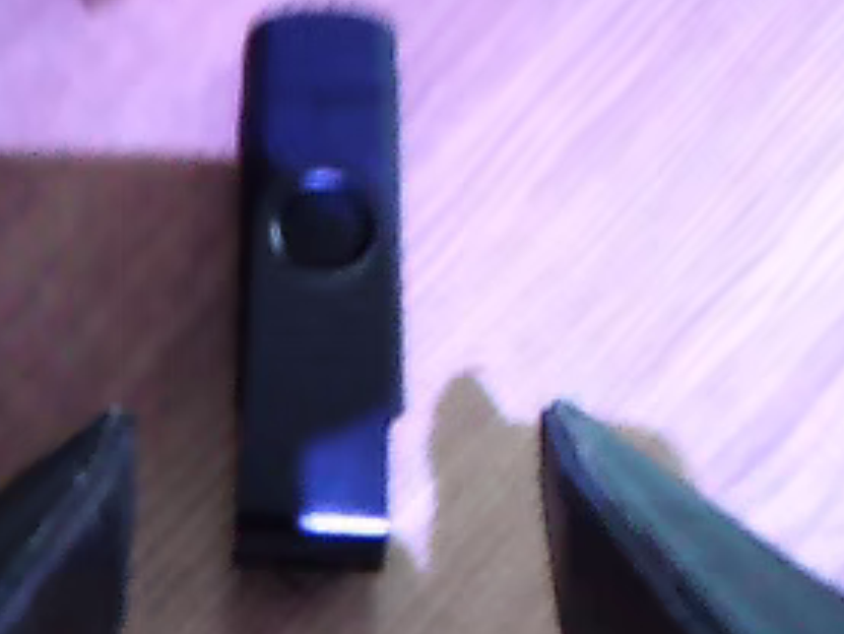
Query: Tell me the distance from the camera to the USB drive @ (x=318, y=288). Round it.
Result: around 16 centimeters
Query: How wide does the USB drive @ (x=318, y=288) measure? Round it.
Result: around 2 centimeters
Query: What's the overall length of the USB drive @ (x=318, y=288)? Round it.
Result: around 7 centimeters
